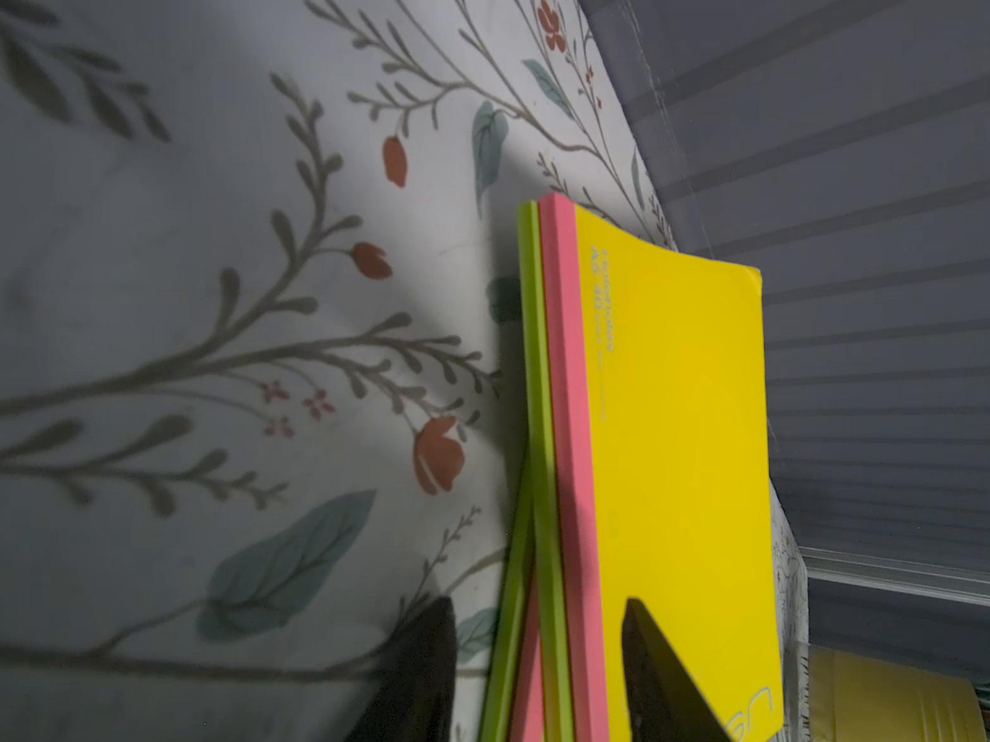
In the approach direction, what's the distance between the fingertips and the yellow cover located at (674,347) in centimetres?
Answer:
Roughly 8.1 cm.
The gripper must shift which way to line up with the yellow cover located at (674,347), left or right?
Answer:
Right.
